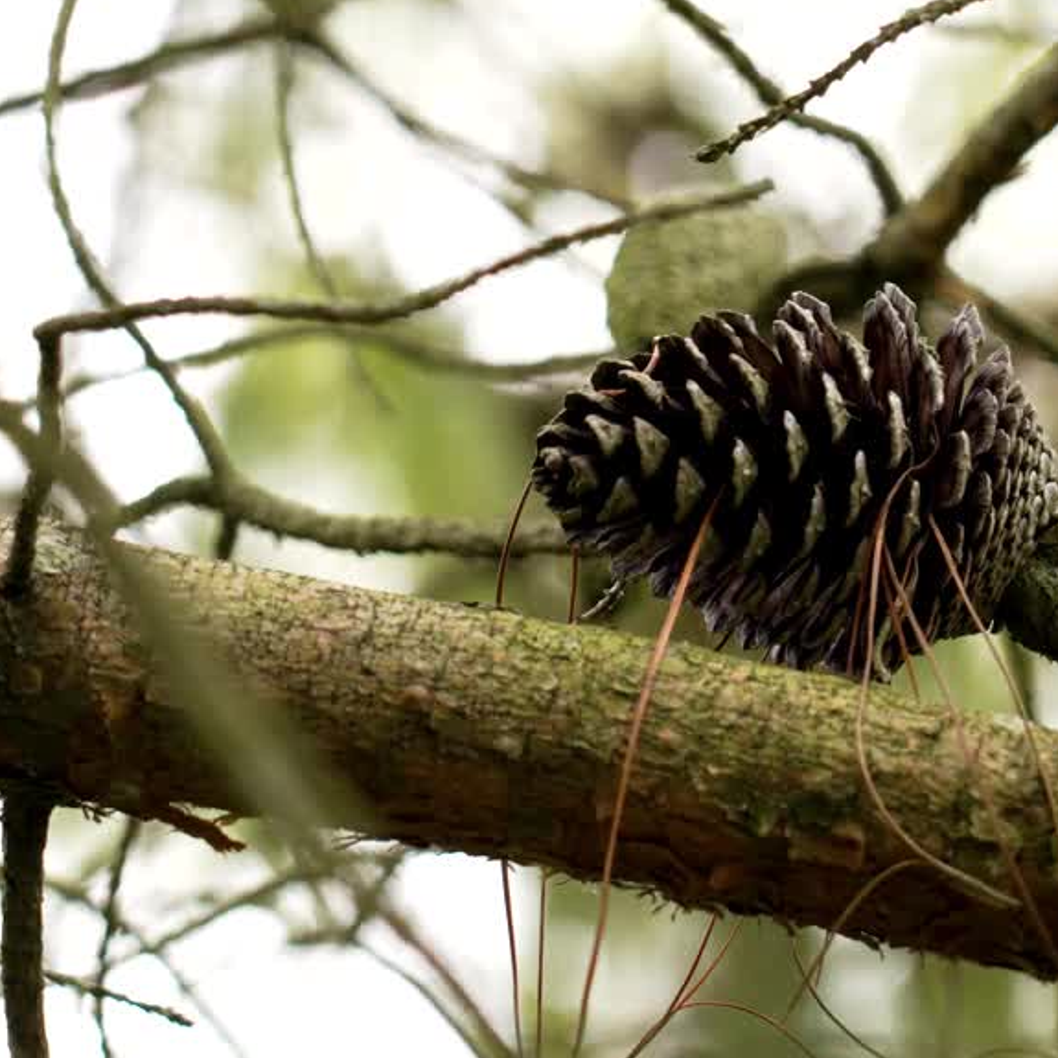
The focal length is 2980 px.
* **foreground pick, the spot at pixel 749,534 vs the bare twig @ 396,304:** bare twig @ 396,304
* **estimated depth of the pine cone (millimeters):** 444
* **farther from camera (the spot at pixel 733,282 vs the spot at pixel 692,725):** spot at pixel 733,282
* **the bare twig @ 396,304 → the pine cone @ 814,473 length (millimeters):** 91
* **camera range to the spot at pixel 374,703 (millimeters):** 434
* **Distance (the spot at pixel 749,534, the spot at pixel 374,703) (millimeters):** 61
* **estimated 3D distance, the spot at pixel 733,282 to the spot at pixel 692,725 (millimeters):** 143
